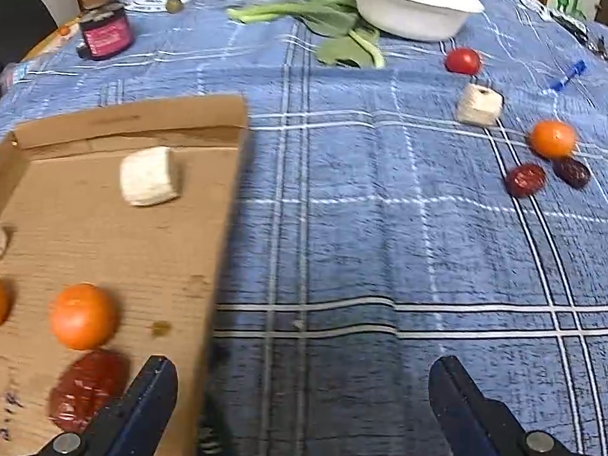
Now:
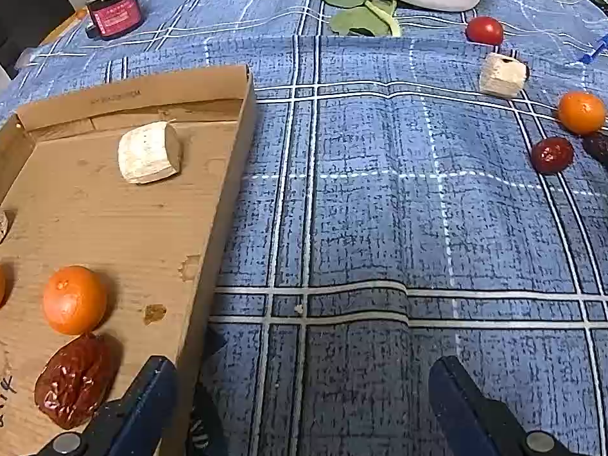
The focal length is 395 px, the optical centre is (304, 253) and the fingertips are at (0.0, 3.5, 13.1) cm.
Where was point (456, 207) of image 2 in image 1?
[437, 229]
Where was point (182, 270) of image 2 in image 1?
[187, 288]
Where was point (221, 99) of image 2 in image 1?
[218, 126]
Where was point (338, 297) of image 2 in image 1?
[333, 313]
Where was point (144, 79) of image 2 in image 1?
[143, 104]
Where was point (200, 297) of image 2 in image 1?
[206, 314]
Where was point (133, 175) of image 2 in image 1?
[136, 197]
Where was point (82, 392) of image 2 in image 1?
[96, 404]
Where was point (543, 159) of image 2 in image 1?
[517, 184]
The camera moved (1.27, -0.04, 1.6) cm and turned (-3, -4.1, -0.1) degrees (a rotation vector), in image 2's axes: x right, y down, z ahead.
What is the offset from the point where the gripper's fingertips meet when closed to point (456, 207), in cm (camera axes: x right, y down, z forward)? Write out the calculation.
Match in image 1: (437, 229)
Lens distortion: too large to triangulate
Depth by eye ≈ 19.2 cm
Right of the camera ≈ 7.9 cm
Down from the camera ≈ -2.4 cm
Offset = (right, down, depth) - fingertips = (7.9, -2.4, 19.2) - (0.0, 3.5, 13.1) = (7.9, -5.9, 6.1) cm
Would closing now pinch that exact spot? no
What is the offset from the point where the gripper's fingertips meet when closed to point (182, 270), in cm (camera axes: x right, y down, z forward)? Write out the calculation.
Match in image 1: (187, 288)
Lens distortion: small
With the camera's turn undone = (187, 288) rotated by (3, 4.1, 0.1) degrees = (217, 267)
Disparity in x = 217 - 182 = 35 px
Pixels from centre = 217 - 304 = -87 px
Depth = (focal length · move right - pixels from centre · move ahead) / disparity = (395 · 1.27 - (-87) · 1.6) / 35 = (501.65 - (-139.2)) / 35 = 640.85 / 35 = 18.3 cm
Right of the camera = (x - centre x) · depth / focal length = (182 - 304) · 18.3 / 395 = -5.7 cm
Down from the camera = (y - centre y) · depth / focal length = (270 - 253) · 18.3 / 395 = 0.8 cm
Offset = (right, down, depth) - fingertips = (-5.7, 0.8, 18.3) - (0.0, 3.5, 13.1) = (-5.7, -2.7, 5.2) cm
Would closing now pinch that exact spot? no
